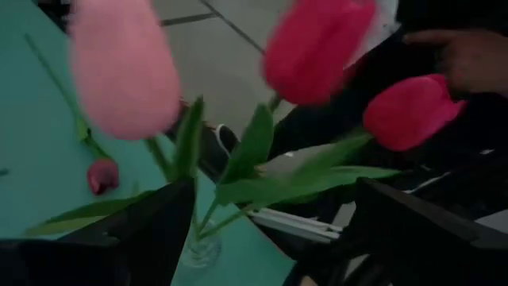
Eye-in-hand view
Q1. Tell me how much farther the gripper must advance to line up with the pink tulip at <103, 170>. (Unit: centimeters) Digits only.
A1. 20.0

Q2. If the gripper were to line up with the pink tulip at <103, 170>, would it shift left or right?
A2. left

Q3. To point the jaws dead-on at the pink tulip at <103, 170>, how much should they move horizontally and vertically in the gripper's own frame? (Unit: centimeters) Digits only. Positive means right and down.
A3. -20.6, 8.7

